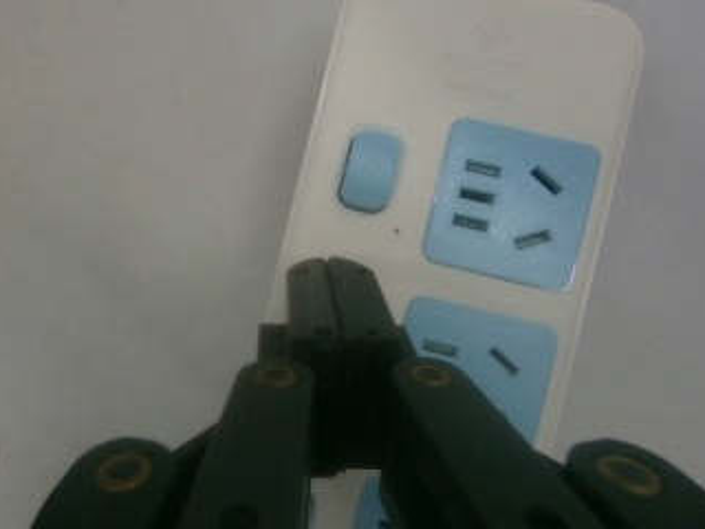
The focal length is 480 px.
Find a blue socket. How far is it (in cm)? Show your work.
Position in the image: (510, 203)
Endpoints: (437, 187), (585, 221)
Apparent size = sqrt((585 - 437)^2 + (221 - 187)^2) = 152 px
Actual size: about 3.4 cm
Distance = focal length * actual size / apparent size = 480 * 3.4 / 152 = 10.7 cm
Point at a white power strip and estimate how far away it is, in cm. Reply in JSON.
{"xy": [479, 208], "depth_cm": 10.9}
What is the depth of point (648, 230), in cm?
13.5
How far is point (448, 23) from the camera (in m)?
0.112
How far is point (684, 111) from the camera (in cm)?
13.5
